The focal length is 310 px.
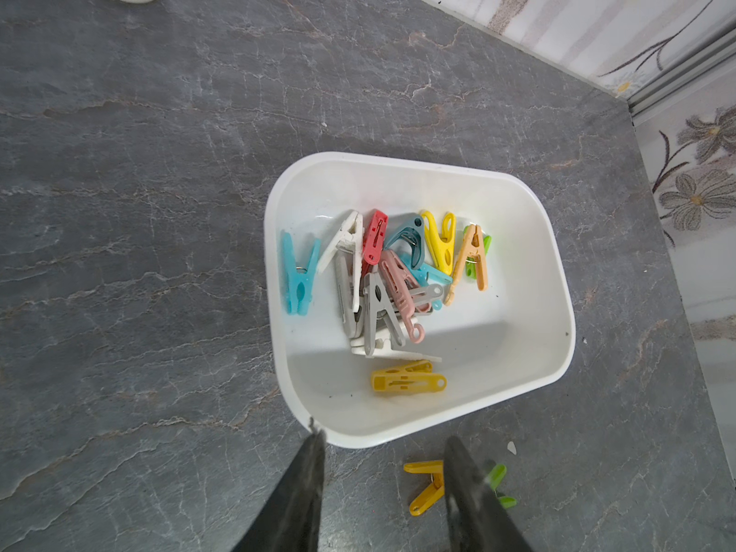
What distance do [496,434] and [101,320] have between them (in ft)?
1.001

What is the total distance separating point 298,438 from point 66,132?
23.2cm

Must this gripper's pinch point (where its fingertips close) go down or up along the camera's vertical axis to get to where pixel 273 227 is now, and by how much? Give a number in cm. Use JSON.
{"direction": "up", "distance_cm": 7.5}

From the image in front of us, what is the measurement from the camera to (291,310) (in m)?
0.212

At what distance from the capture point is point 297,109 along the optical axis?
266mm

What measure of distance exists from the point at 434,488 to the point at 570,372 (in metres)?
0.207

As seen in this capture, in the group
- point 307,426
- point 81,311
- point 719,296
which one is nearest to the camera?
point 307,426

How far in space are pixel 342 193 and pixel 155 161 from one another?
0.127m

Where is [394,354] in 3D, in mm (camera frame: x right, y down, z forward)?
(21, 57, 238)

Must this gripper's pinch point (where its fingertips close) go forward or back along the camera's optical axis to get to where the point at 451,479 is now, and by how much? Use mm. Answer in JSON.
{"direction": "back", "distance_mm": 22}

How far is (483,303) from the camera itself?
0.983ft

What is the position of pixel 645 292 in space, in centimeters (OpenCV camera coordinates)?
(40.9, 2.3, 43.5)

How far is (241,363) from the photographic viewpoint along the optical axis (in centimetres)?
20.8

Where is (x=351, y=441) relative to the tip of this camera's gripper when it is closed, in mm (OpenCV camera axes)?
(-13, 31, 65)

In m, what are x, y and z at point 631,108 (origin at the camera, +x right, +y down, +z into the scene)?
(0.529, -0.315, 0.591)

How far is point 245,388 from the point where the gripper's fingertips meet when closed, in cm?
13.9

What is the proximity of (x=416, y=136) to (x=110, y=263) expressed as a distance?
271 millimetres

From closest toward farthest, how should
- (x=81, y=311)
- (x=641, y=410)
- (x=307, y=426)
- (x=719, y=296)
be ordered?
(x=307, y=426)
(x=81, y=311)
(x=641, y=410)
(x=719, y=296)

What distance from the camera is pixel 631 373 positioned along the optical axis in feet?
1.246

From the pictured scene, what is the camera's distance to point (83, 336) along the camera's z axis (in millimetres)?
179

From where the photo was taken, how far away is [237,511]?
0.190 m

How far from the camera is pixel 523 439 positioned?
0.941 feet

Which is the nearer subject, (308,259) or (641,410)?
(308,259)

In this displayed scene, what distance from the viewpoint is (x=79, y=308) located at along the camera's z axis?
18.1cm

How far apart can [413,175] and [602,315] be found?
1.078ft

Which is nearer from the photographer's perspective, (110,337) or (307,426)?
(307,426)

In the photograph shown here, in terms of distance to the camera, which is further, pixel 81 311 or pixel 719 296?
pixel 719 296
